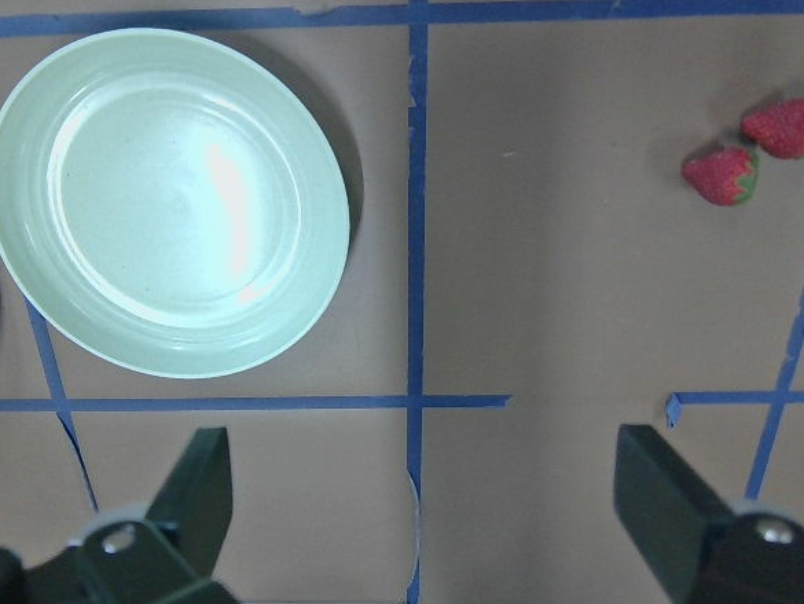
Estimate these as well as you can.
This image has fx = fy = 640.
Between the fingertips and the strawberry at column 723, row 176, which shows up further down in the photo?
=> In the photo, the fingertips appear further down.
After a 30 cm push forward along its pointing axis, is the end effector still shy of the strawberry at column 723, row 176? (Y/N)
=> N
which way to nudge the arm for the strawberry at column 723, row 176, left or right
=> My answer: right.
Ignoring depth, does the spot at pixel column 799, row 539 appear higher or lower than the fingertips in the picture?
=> The spot at pixel column 799, row 539 is lower in the picture.
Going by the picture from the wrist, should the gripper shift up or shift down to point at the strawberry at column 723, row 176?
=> Up.
